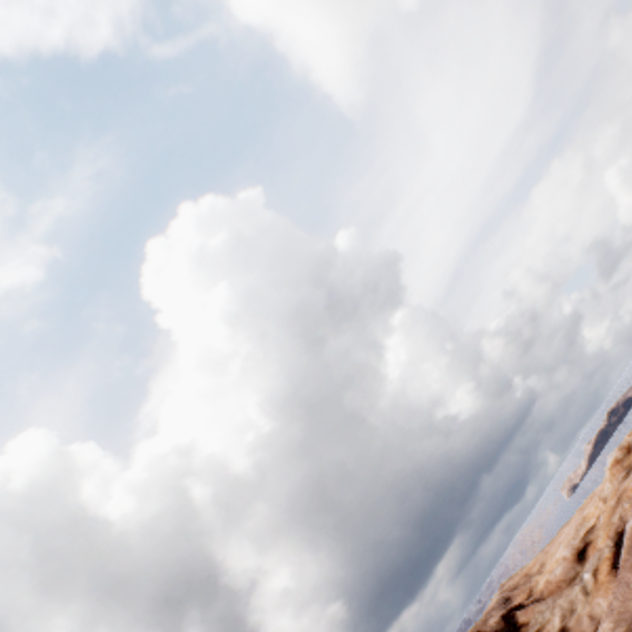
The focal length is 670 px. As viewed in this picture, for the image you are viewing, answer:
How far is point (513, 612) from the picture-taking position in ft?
116

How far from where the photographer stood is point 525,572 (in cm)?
4692

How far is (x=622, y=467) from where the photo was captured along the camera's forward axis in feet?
124

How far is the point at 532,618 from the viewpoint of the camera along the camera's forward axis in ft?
109

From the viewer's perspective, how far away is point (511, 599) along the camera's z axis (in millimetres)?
40874

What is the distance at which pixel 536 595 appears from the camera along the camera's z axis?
37.5 m

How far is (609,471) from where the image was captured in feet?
128
